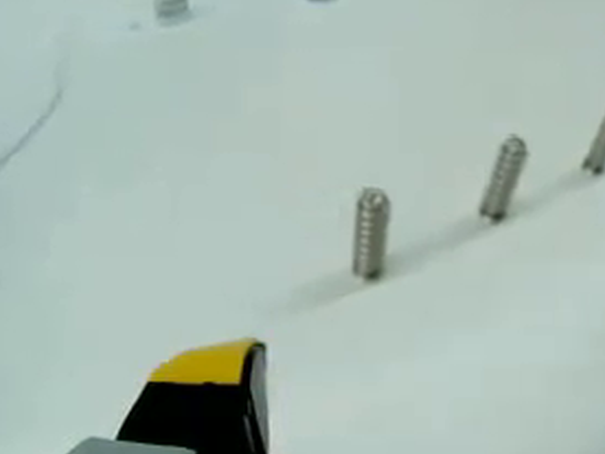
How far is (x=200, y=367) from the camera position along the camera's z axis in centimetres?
9.7

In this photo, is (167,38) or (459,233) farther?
(167,38)

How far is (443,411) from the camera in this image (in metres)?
0.194

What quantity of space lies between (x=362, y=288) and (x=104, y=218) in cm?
16.3

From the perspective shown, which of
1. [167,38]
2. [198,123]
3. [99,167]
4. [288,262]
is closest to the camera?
[288,262]

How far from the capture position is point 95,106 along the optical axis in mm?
348

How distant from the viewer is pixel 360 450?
18.7cm

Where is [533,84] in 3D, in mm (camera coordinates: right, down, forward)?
(201, -124, 358)

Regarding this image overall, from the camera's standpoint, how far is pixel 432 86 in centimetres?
35.7

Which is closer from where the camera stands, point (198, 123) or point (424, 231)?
point (424, 231)

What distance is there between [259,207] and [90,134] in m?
0.155

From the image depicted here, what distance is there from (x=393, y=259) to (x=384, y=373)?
2.64 inches

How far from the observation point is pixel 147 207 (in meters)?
0.281

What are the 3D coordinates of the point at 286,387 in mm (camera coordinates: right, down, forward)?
(-12, 74, 208)

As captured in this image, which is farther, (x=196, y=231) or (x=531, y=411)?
(x=196, y=231)

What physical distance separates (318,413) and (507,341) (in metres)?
0.099

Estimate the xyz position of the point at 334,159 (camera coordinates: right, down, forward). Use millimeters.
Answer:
(21, -44, 304)

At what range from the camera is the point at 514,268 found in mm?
240

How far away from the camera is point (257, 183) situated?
29.1 cm

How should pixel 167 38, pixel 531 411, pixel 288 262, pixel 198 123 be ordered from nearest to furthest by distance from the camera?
pixel 531 411, pixel 288 262, pixel 198 123, pixel 167 38

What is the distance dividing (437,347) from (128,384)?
152 mm

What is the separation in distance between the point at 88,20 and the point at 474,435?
51.6 centimetres

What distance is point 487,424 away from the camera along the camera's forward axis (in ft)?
0.613
